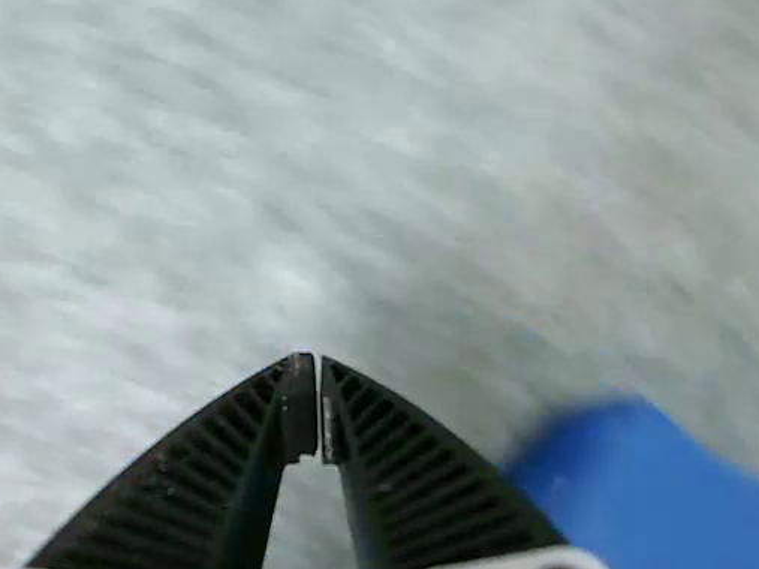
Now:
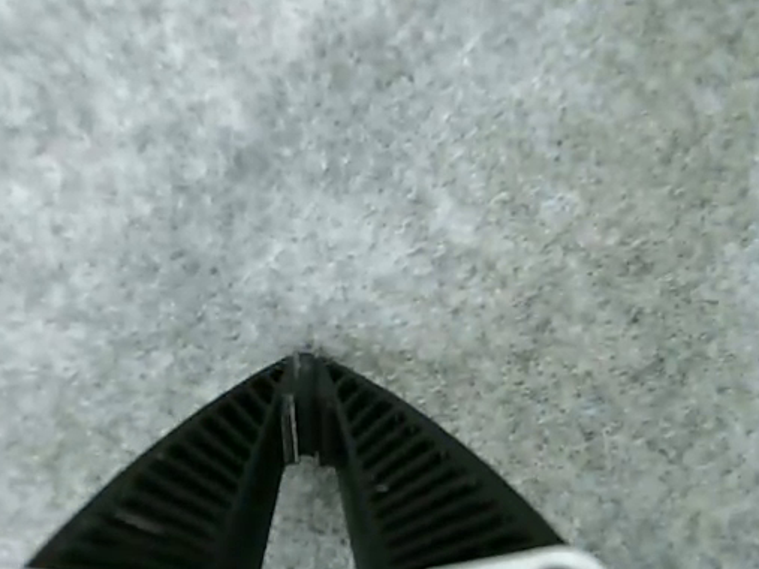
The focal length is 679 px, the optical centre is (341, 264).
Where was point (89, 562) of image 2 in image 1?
on the gripper
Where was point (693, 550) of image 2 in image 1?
[396, 267]
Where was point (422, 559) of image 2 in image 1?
on the gripper
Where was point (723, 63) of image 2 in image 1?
out of view
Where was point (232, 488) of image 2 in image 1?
on the gripper
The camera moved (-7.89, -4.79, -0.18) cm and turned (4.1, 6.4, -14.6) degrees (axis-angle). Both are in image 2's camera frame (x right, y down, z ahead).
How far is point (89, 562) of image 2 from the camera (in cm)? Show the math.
Same point in image 1: it moves with the camera, so can't triangulate
Estimated depth ≈ 8.1 cm
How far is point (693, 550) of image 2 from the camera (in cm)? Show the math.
Same point in image 1: (396, 267)
Lens distortion: small
Corrected for the turn = (396, 267) rotated by (-4.1, -6.4, 14.6) degrees = (312, 319)
Shift in x = 312 - 693 = -381 px
Pixels from centre = 312 - 341 = -29 px
Depth = (focal length * move right - pixels from centre * move ahead) / shift = (679 * (-7.89) - (-29) * (-0.18)) / (-381) = (-5357.31 - 5.22) / (-381) = -5362.53 / (-381) = 14.1 cm
